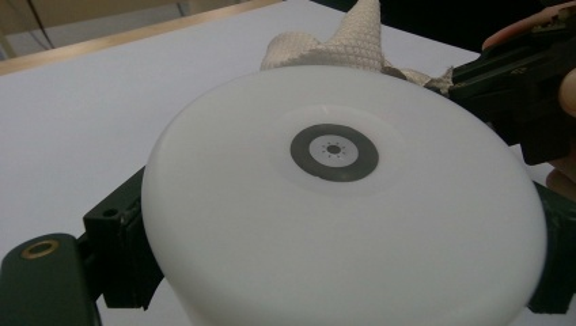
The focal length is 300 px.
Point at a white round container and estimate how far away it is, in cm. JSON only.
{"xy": [340, 204], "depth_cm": 5.9}
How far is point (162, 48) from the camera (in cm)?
37.8
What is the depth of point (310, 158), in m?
0.067
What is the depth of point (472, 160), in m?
0.067
